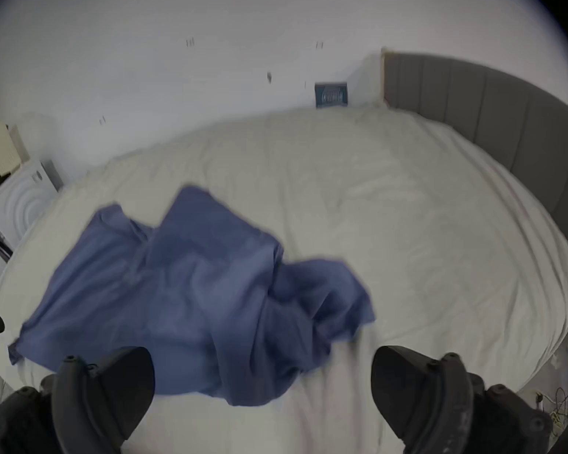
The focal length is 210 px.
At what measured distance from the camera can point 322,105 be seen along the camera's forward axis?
1.006m

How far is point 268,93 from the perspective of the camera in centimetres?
94.5

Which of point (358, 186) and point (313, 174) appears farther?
point (313, 174)

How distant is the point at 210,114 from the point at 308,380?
46.22 inches

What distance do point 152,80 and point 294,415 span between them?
134.3 centimetres

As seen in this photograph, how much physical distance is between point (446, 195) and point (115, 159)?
4.988 feet

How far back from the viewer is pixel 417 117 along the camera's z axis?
2.255ft

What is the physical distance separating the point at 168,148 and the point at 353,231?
0.864 metres

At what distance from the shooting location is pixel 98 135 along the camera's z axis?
873 mm

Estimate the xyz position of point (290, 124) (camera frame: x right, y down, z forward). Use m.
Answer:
(0.032, -0.394, 0.748)

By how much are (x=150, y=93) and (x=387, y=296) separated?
1300 millimetres

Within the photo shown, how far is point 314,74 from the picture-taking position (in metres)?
0.898

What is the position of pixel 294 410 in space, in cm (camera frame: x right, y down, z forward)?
(1.4, 17.1, 14.5)

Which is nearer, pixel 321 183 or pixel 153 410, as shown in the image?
pixel 153 410

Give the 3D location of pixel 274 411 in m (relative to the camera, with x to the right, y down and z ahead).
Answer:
(-0.005, 0.174, 0.145)

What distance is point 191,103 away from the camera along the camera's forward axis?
91.2 cm

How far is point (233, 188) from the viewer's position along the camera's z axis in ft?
1.388

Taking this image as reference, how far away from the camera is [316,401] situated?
151 millimetres

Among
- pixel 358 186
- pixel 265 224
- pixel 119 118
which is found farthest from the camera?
pixel 119 118

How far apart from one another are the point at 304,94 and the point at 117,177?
97.3cm

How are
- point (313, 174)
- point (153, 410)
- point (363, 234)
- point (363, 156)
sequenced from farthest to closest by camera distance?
point (363, 156), point (313, 174), point (363, 234), point (153, 410)

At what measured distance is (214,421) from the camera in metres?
0.139

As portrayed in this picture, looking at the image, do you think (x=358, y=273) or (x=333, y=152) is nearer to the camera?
(x=358, y=273)
